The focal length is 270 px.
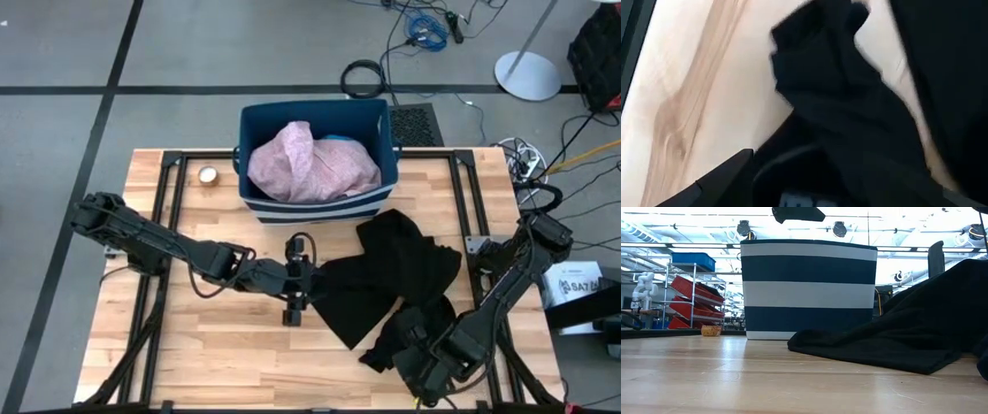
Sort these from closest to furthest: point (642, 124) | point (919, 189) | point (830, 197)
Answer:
point (919, 189) → point (830, 197) → point (642, 124)

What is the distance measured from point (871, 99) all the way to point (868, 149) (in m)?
0.032

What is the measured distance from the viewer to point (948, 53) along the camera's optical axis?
0.202 meters

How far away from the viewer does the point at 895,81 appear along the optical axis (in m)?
0.207

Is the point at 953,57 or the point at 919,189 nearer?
the point at 919,189

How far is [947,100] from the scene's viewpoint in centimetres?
20.4

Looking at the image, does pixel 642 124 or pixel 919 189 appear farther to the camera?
pixel 642 124

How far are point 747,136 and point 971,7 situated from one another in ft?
0.615

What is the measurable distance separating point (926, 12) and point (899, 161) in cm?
10.9

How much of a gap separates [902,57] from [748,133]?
127 millimetres

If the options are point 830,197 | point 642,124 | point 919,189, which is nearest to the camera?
point 919,189

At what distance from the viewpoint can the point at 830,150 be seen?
0.506ft

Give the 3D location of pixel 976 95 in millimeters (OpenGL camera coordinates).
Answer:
(126, 5, -205)

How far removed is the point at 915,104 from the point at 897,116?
3.7 centimetres

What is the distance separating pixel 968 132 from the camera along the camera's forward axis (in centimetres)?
20.6

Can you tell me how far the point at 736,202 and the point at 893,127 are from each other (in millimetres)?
127

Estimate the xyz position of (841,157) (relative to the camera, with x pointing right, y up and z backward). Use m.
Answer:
(0.021, -0.031, -0.153)

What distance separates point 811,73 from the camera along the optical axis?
0.512 ft

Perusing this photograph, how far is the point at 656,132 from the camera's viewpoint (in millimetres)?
187

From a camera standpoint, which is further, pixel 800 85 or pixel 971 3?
pixel 971 3

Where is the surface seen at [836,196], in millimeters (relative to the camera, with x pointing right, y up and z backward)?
(18, -54, -152)

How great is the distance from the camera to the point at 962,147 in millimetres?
208

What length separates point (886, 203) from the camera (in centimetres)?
8.8
